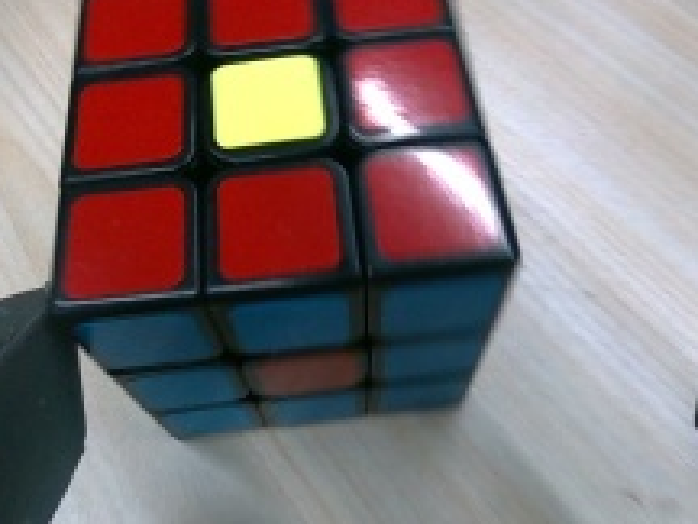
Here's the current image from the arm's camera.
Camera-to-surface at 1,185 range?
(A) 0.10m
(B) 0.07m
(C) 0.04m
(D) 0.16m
(D) 0.16m
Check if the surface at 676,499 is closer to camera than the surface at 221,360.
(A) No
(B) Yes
(A) No
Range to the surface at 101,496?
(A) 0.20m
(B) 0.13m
(B) 0.13m
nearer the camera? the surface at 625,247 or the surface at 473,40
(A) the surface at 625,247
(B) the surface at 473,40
(A) the surface at 625,247
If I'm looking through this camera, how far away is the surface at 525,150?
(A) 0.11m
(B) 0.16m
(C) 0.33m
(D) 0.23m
(B) 0.16m
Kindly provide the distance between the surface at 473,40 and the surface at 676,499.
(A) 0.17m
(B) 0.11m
(B) 0.11m
